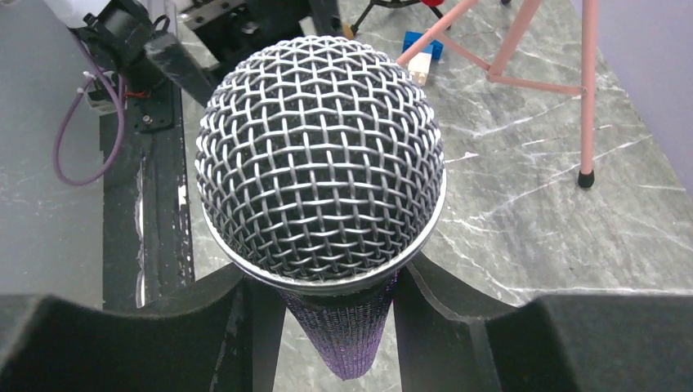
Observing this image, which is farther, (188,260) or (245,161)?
(188,260)

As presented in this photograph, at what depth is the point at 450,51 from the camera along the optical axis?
0.601 metres

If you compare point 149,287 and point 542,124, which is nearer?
point 149,287

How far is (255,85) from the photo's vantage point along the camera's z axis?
0.224ft

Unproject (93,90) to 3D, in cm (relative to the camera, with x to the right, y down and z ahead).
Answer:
(-42.3, -17.0, 57.2)

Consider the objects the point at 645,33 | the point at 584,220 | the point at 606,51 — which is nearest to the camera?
the point at 584,220

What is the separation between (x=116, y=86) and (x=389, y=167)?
24.30 inches

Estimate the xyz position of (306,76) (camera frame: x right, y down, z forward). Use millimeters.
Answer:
(-9, -22, 67)

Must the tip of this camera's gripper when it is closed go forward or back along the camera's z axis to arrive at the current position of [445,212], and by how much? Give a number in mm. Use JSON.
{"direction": "forward", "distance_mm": 352}

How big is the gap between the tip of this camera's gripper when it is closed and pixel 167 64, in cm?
18.1

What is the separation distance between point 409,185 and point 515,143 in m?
0.529

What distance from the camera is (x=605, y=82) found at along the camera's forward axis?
1.889ft

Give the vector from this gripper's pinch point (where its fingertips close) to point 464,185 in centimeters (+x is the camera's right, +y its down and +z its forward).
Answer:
(16.8, -3.1, 36.5)

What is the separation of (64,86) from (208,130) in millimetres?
700

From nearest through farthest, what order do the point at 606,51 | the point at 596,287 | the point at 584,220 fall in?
the point at 596,287
the point at 584,220
the point at 606,51

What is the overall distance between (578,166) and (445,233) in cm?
23.2

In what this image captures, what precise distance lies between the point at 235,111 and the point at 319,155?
0.019m

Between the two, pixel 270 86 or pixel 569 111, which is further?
pixel 569 111

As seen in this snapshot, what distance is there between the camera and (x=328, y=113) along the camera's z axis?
65mm

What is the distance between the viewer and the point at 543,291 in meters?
0.461

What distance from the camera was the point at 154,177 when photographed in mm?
522

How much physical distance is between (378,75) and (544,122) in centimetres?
56.9

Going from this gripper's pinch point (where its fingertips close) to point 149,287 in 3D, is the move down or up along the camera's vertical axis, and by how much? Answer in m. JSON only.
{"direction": "down", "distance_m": 0.104}

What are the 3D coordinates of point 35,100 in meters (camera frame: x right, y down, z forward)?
(-0.518, -0.154, 0.573)

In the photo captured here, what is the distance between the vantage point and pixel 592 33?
375 millimetres

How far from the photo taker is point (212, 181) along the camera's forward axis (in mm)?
69

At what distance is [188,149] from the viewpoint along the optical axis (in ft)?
1.777
